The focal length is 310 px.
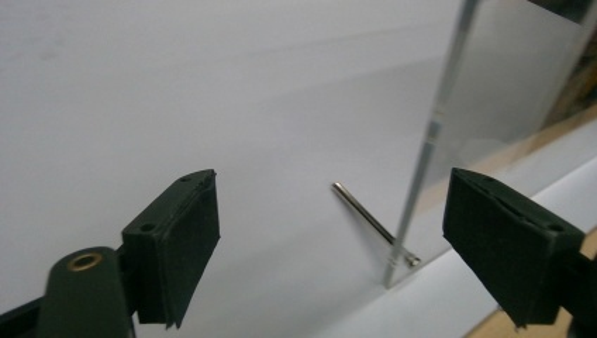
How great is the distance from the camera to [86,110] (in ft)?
0.720

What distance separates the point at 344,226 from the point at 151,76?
19.8 cm

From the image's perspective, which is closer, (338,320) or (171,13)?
(338,320)

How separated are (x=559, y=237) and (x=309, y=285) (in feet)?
0.385

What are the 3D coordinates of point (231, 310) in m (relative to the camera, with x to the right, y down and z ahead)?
(-0.032, 0.068, 0.147)

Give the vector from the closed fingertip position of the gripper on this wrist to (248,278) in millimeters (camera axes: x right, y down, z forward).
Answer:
(-36, 49, 45)

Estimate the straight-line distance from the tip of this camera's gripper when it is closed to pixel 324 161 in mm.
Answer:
105

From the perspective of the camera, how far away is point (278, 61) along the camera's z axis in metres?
0.291

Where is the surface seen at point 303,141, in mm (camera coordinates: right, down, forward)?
(3, -21, 227)

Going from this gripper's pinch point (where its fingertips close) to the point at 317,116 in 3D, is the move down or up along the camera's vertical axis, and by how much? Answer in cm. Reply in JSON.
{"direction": "up", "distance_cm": 5.0}

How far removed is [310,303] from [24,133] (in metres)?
0.212

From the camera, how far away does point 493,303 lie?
16.6cm

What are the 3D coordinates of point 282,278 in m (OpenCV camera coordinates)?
(-0.009, 0.057, 0.160)

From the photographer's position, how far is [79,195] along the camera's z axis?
0.576ft

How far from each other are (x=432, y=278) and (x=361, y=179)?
75mm

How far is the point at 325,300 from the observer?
15.6cm

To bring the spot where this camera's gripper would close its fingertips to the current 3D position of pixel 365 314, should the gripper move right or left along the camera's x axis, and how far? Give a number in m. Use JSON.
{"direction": "right", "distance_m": 0.024}

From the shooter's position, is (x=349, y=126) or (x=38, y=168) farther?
(x=349, y=126)

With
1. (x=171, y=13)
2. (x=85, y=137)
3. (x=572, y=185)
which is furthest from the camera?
(x=171, y=13)

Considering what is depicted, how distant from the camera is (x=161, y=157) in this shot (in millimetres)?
201

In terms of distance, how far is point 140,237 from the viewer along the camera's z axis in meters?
0.064

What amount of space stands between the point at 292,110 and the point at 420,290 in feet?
0.517

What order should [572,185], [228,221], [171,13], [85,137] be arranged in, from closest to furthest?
[228,221], [85,137], [572,185], [171,13]

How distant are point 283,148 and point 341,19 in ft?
0.759

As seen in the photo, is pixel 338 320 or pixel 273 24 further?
pixel 273 24

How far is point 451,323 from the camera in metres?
0.156

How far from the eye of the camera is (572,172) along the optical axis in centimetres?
24.4
